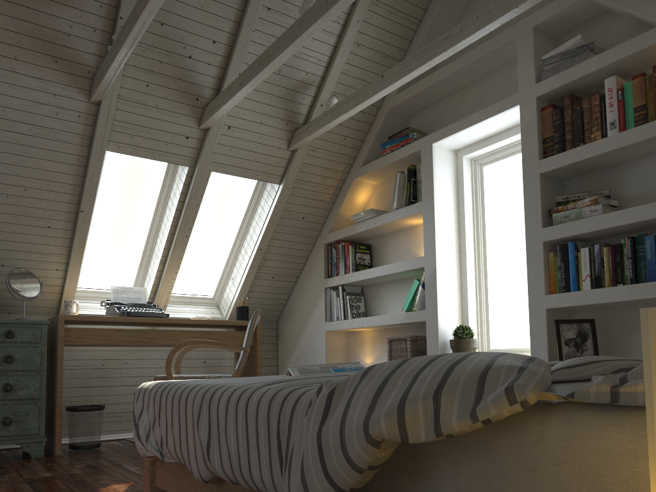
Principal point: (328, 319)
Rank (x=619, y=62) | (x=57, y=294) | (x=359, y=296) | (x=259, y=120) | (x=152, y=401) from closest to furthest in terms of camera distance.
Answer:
(x=152, y=401) < (x=619, y=62) < (x=259, y=120) < (x=57, y=294) < (x=359, y=296)

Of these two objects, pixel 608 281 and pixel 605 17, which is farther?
pixel 605 17

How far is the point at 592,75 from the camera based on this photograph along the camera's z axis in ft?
8.33

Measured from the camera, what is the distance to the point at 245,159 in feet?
11.7

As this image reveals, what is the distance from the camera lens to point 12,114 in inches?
111

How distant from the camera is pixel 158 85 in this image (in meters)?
3.03

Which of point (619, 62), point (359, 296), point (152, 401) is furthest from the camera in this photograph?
point (359, 296)

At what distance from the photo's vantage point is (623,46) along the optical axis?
7.86 feet

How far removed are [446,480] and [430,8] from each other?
11.1ft

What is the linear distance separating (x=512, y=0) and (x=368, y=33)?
128cm

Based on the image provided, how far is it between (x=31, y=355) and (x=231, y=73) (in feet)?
6.28

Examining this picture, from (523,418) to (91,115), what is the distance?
9.89ft

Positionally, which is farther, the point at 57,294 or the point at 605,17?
the point at 57,294

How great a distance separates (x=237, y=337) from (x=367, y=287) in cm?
99

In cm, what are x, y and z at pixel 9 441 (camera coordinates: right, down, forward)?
(-172, 66, 304)

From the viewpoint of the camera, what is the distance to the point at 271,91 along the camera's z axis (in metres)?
3.32

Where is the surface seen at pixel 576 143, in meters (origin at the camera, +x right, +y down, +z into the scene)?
(1.15, -0.81, 2.59)

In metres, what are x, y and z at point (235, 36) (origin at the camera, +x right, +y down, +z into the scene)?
(-0.50, -1.51, 3.02)

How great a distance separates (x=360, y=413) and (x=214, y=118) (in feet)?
9.30

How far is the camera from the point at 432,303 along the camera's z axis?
326 cm

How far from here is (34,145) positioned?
9.75ft

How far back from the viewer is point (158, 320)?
359 cm

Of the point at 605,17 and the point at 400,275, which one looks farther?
the point at 400,275
